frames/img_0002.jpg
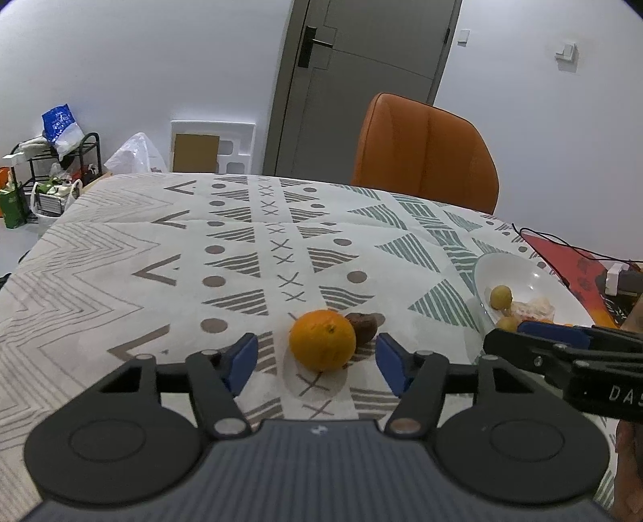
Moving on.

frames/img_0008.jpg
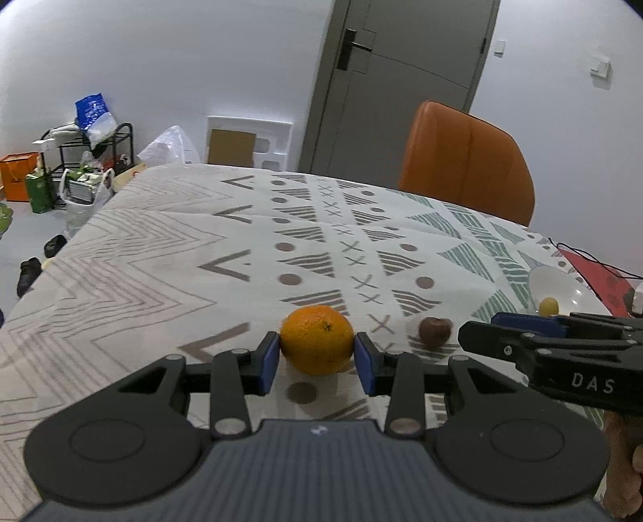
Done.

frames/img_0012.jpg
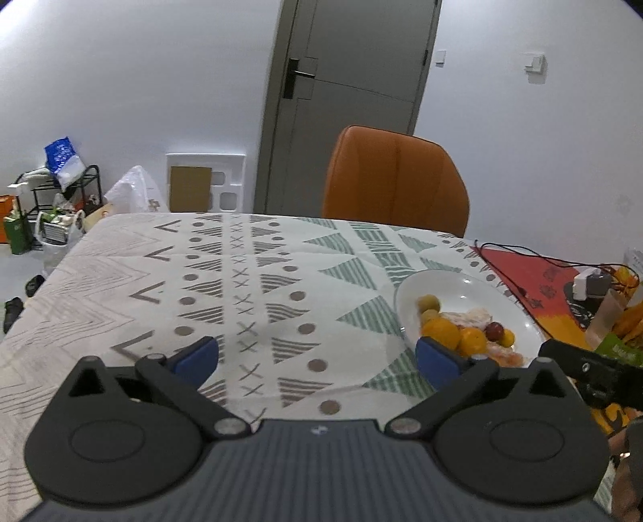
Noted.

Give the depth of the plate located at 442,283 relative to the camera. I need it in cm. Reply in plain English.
It's 37.8 centimeters away.
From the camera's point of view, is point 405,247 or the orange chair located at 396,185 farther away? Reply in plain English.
The orange chair located at 396,185 is the more distant one.
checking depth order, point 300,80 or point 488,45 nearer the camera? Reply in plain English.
Looks like point 488,45.
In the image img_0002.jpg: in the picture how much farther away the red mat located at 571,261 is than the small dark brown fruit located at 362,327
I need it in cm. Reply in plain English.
It's 28.5 centimeters farther away.
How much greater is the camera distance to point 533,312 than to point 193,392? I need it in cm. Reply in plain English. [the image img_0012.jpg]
Something like 34.9 centimeters.
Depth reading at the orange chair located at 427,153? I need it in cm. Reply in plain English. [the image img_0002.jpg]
Depth: 72.5 centimeters.
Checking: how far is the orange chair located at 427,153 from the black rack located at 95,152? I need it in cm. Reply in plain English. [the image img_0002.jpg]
Around 169.9 centimeters.
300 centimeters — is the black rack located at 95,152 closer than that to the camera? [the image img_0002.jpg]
yes
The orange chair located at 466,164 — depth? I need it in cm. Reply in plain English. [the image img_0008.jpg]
69.8 centimeters, roughly.
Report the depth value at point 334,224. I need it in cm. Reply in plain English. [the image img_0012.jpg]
About 53.5 centimeters from the camera.
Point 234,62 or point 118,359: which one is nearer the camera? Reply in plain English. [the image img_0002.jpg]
Going with point 118,359.
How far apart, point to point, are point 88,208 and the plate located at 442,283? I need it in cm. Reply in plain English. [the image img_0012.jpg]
My estimate is 183.9 centimeters.
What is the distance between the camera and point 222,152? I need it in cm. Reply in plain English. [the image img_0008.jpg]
Point 222,152 sits about 146.3 centimeters away.
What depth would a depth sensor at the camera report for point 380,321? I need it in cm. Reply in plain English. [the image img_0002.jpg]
It's about 23.9 centimeters away.
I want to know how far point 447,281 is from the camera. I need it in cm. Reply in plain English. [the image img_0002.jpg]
Approximately 30.2 centimeters.
